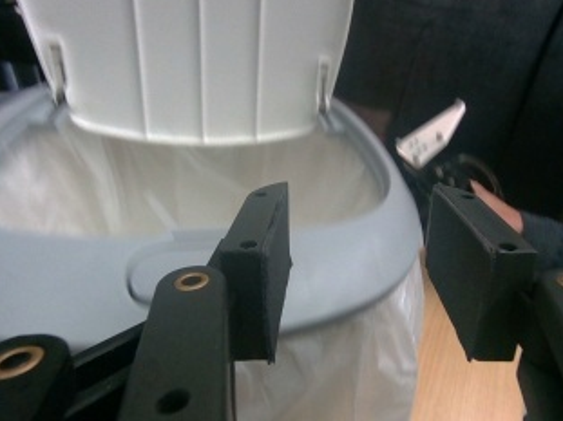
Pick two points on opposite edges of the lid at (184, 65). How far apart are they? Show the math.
Physical span ≈ 16.0 cm
Endpoints: (42, 65), (337, 65)
Span in the image = 337 - 42 = 295 px
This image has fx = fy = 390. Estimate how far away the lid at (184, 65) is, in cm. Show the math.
Distance from the camera = focal length * physical span / span in the image = 390 * 16.0 / 295 = 21.2 cm
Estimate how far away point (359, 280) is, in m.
0.130
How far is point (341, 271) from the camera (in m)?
0.130
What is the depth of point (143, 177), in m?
0.277
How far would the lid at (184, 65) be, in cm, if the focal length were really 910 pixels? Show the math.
Distance from the camera = focal length * physical span / span in the image = 910 * 16.0 / 295 = 49.4 cm
